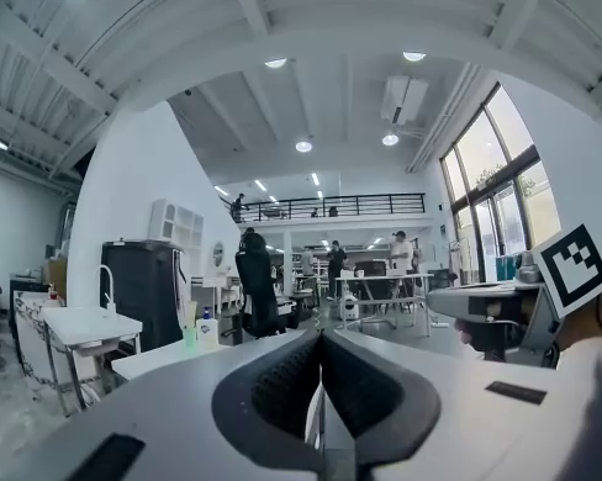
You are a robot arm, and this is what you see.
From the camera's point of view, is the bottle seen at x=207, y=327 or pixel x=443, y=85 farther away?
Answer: pixel x=443, y=85
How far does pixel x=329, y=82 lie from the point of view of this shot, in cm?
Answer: 437.8 cm
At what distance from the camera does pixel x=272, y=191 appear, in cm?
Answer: 873.1 cm
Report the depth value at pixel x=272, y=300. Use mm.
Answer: 1463 mm
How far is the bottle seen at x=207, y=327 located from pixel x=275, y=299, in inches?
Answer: 30.6 in
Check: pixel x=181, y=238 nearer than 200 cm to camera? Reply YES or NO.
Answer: NO
